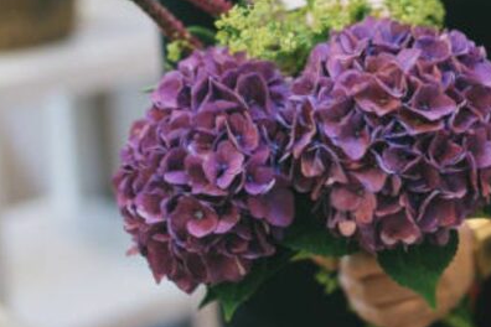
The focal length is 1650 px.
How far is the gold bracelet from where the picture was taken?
1.370 metres.
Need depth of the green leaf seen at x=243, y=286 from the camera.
1.205 metres.
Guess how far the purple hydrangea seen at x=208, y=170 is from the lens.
1.152 metres.
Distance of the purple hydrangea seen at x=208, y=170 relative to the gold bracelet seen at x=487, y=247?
0.317 metres.
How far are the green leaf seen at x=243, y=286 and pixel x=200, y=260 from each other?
0.043 metres.
